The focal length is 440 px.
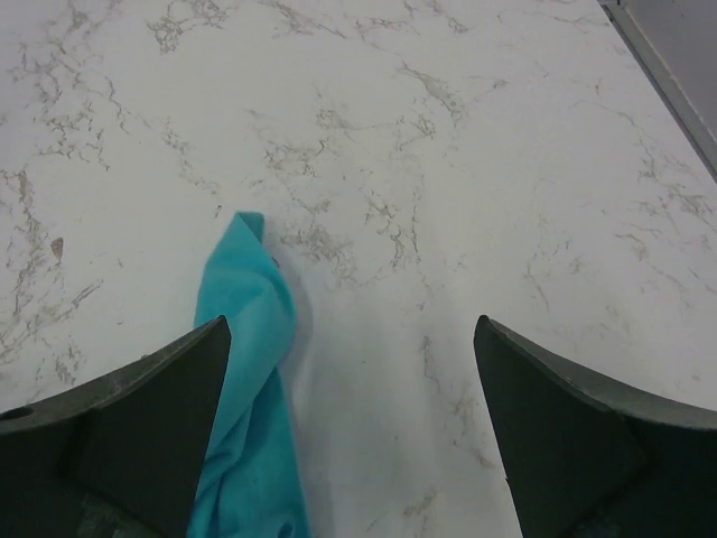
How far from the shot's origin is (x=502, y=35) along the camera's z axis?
0.351 meters

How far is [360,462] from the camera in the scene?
0.194m

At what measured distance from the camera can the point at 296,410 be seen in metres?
0.205

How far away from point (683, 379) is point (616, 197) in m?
0.113

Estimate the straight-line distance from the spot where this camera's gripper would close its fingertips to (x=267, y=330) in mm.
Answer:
65

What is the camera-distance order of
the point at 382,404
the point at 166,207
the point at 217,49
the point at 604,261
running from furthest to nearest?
the point at 217,49 → the point at 166,207 → the point at 604,261 → the point at 382,404

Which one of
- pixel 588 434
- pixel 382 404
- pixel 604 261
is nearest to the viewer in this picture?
pixel 588 434

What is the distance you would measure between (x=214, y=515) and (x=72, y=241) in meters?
0.176

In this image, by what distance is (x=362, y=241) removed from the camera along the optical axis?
0.253m

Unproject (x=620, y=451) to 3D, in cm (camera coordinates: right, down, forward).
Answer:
(4.2, 2.9, 6.9)

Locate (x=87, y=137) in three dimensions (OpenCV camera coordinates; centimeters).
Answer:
(-18.3, -9.1, 29.7)

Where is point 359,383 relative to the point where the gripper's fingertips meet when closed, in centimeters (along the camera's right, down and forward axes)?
(0.3, 3.4, 6.3)

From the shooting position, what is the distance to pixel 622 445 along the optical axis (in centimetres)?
6.8

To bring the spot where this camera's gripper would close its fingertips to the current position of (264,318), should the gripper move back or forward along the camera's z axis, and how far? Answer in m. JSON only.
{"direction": "forward", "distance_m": 0.053}

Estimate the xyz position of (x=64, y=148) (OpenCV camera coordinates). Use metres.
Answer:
(-0.196, -0.082, 0.292)

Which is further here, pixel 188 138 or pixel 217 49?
pixel 217 49

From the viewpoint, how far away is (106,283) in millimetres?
240

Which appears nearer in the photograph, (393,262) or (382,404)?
(382,404)

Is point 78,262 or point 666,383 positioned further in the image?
point 78,262

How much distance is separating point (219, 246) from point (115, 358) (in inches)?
2.98

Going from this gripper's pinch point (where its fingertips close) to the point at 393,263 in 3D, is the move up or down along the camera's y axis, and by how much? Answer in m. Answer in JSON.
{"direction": "up", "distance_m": 0.024}

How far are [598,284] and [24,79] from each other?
0.423 metres

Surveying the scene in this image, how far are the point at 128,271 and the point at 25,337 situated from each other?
0.059 m

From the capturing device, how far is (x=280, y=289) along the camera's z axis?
0.219 meters

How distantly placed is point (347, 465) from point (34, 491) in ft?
0.490

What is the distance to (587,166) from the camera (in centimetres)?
28.1

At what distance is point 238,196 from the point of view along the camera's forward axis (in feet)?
0.886
